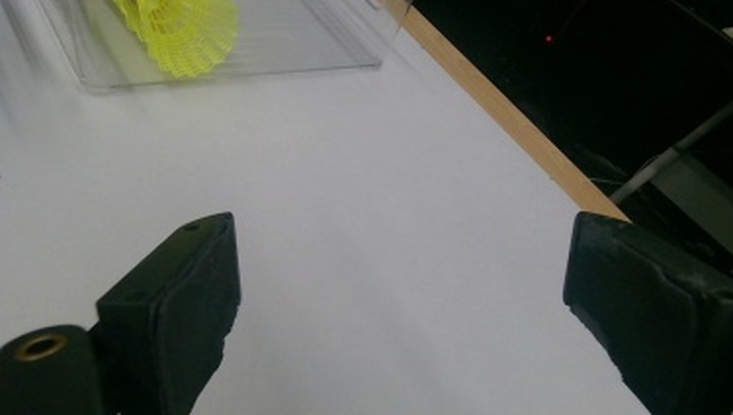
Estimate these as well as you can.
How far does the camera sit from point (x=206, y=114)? around 11.1 in
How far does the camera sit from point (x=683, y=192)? around 56.8 in
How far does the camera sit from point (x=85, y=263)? around 7.6 in
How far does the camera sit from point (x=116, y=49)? around 9.8 in
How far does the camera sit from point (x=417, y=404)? around 8.4 in
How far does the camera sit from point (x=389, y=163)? around 12.7 in
